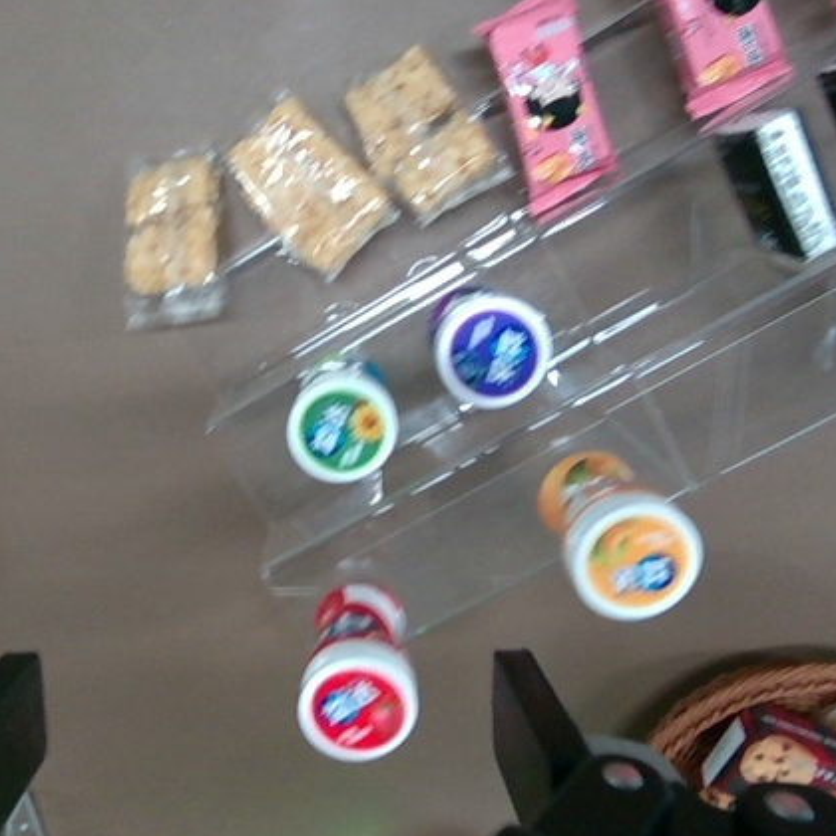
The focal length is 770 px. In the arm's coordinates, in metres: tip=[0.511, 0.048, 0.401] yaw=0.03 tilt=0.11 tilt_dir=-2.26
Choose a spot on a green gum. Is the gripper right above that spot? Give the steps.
Green gum: at (343, 424)
Where the gripper would land: (340, 401)
Error right in the image ≈ 0.002 m
Error up in the image ≈ -0.013 m
Image right, in the arm's axes = (cos(yaw), sin(yaw)) = (cos(0.03), sin(0.03)) = (1.000, 0.030)
Image up, in the arm's axes = (-sin(yaw), cos(yaw)) = (-0.030, 1.000)
Move = error right × image right + error up × image up = 0.002 × (1.000, 0.030) + (-0.013) × (-0.030, 1.000) = (0.002, -0.013) m
Goal = tip + move = (0.511, 0.048) + (0.002, -0.013) = (0.513, 0.035) m
Length of the move = √(0.002² + (-0.013)²) = 0.013 m
Lined up (within 0.02 m)? 0.013 < 0.02, so yes
